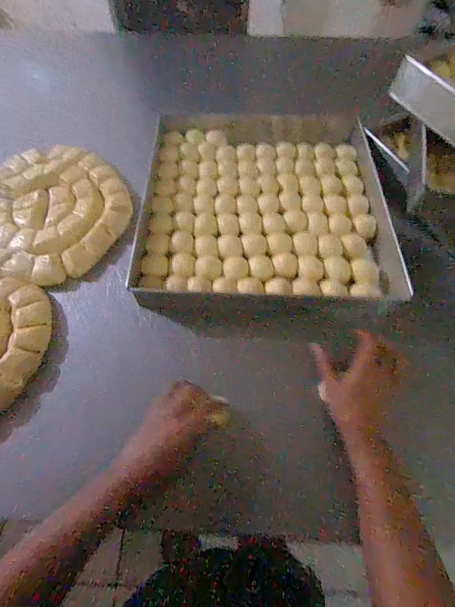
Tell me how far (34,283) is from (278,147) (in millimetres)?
521

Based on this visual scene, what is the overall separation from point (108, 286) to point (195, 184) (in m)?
0.25

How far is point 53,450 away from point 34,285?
0.787 ft

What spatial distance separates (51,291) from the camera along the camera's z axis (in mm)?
492

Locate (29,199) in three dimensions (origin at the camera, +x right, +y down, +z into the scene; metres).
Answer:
(-0.368, -0.195, 0.554)

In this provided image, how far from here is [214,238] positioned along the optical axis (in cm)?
52.9

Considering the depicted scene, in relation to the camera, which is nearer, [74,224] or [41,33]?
[74,224]

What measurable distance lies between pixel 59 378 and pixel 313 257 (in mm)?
432

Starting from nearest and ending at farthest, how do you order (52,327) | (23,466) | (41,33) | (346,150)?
(23,466)
(52,327)
(346,150)
(41,33)

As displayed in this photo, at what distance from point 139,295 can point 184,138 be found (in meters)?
0.37

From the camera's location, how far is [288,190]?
574mm

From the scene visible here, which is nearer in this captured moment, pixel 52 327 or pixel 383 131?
pixel 52 327

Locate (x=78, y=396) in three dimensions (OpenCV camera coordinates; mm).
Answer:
(-210, 127, 449)

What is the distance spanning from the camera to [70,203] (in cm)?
55.6

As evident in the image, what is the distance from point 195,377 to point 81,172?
0.45m

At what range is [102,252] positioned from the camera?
20.82 inches

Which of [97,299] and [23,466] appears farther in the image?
[97,299]

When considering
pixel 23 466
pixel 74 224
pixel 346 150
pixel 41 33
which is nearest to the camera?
pixel 23 466

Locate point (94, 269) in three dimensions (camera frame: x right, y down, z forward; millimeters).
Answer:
(-226, -62, 521)

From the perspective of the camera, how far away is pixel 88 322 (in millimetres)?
487

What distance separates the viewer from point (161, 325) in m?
0.48

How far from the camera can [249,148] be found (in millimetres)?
616

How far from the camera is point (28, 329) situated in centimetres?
46.2
